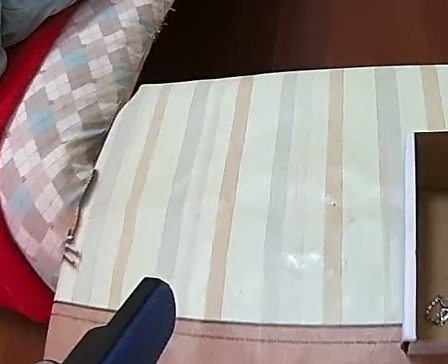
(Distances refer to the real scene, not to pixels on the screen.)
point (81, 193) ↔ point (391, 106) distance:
311 mm
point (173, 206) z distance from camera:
350 mm
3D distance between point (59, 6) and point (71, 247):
305 mm
